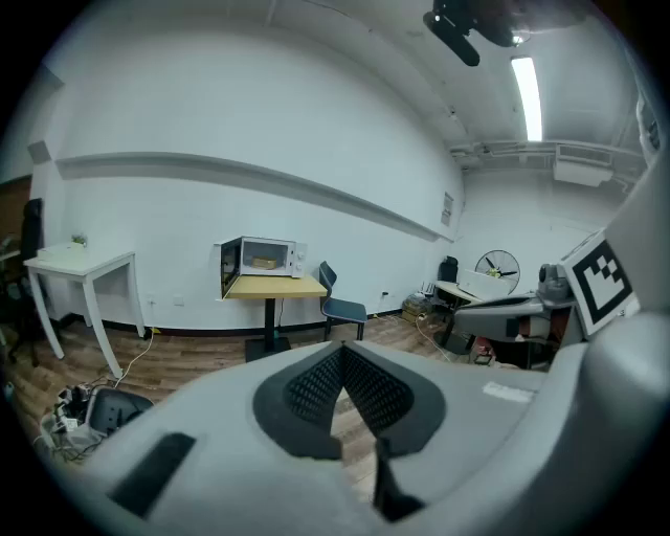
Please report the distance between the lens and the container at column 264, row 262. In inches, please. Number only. 40.0
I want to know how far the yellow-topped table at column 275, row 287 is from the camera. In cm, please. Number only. 87.5
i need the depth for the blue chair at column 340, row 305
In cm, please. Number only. 151.0
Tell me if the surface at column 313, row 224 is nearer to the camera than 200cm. yes
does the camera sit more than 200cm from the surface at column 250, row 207 no
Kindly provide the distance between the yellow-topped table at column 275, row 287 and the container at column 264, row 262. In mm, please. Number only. 250
